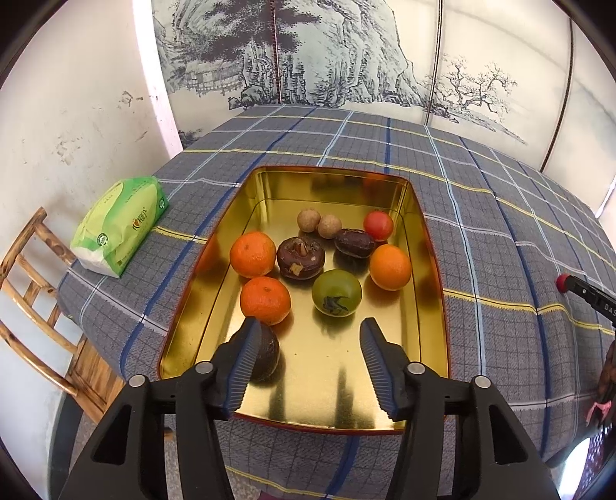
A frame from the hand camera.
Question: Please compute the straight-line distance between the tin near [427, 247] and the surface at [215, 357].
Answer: I get 16.8 centimetres.

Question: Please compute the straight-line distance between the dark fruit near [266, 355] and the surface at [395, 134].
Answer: I get 50.2 centimetres.

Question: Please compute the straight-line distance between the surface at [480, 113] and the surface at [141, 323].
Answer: I get 93.3 centimetres.

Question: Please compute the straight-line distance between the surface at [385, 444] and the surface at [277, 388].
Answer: I get 8.9 centimetres.

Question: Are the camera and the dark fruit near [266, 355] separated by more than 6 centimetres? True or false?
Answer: true

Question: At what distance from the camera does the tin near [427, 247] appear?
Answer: I'd say 17.5 centimetres.

